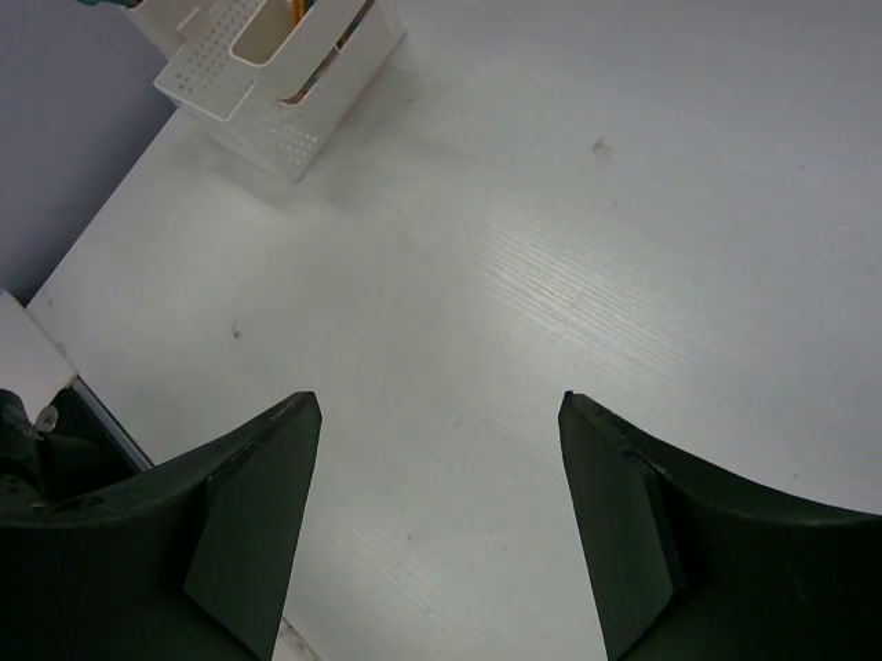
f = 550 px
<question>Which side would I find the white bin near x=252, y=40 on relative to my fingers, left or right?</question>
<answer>left</answer>
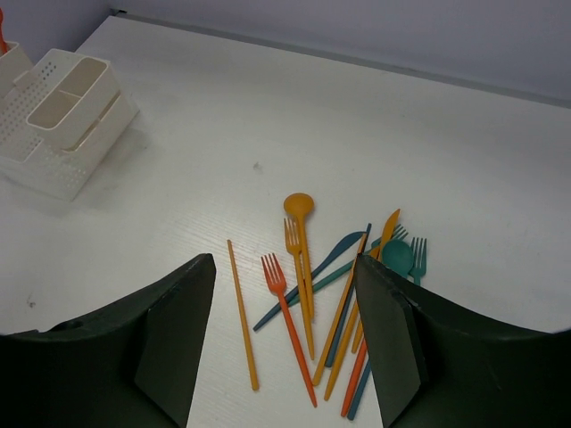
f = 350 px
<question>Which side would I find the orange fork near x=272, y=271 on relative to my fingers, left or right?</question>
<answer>left</answer>
